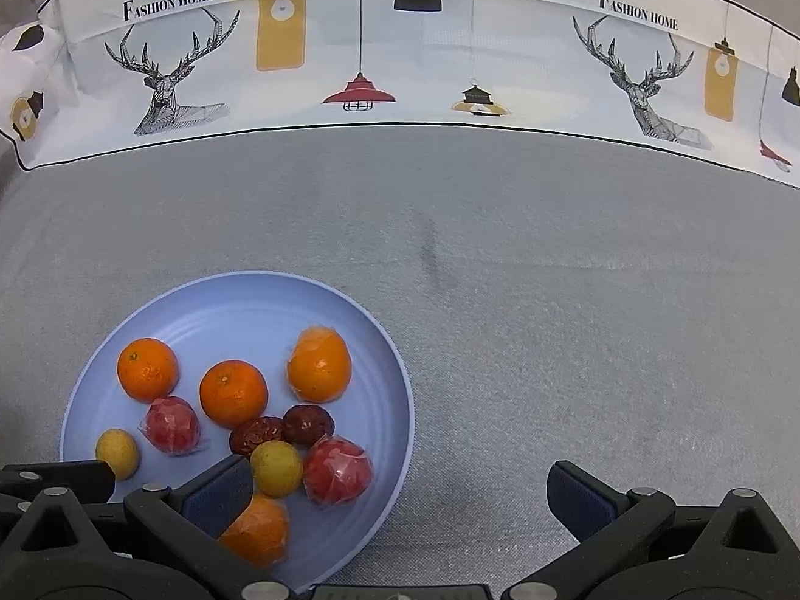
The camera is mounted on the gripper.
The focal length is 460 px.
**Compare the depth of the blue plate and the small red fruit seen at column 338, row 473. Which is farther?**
blue plate

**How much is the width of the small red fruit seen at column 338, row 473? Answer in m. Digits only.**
0.033

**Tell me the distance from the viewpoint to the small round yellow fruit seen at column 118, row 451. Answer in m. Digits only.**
0.207

